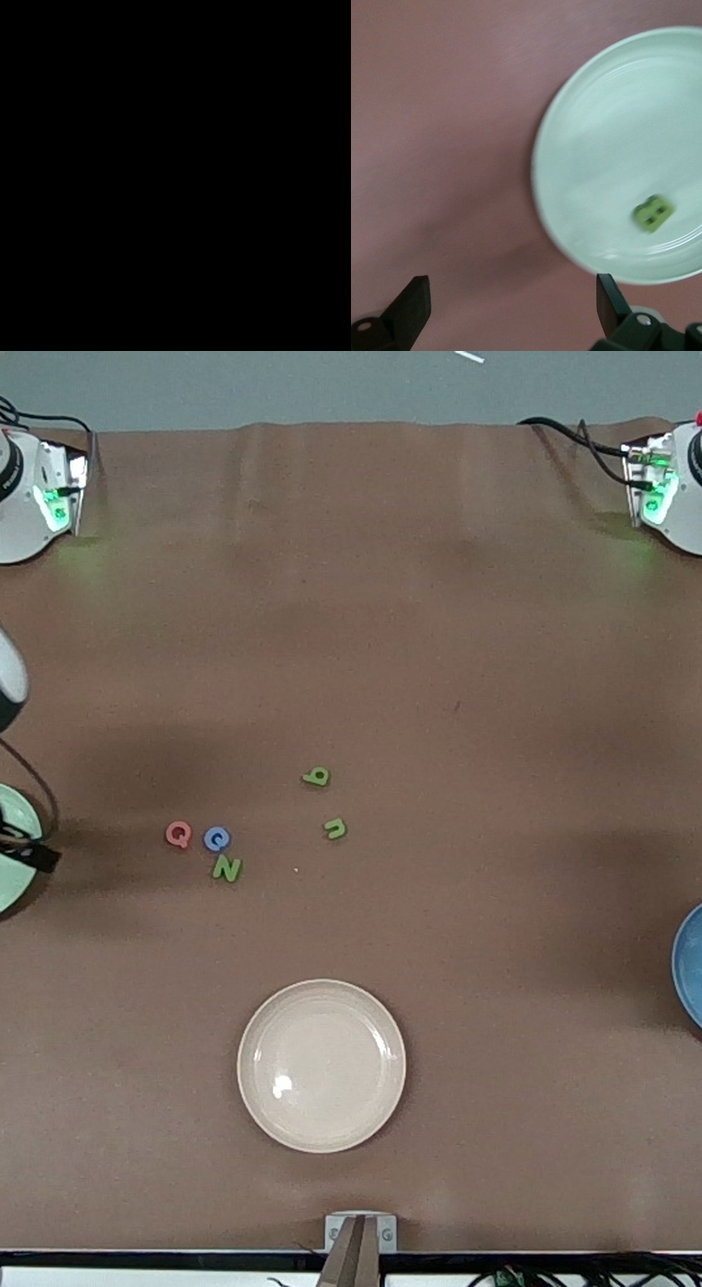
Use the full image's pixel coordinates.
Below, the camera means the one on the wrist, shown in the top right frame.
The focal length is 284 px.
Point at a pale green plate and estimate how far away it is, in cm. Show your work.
Position in the image: (589, 146)
Edges: (647, 31), (647, 283)
Size in the image = 283 − 31 = 252 px
Actual size ≈ 19.9 cm
Depth = focal length × actual size / size in the image = 284 × 19.9 / 252 = 22.4 cm
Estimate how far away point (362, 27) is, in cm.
20.6
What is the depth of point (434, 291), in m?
0.264
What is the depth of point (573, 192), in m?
0.239
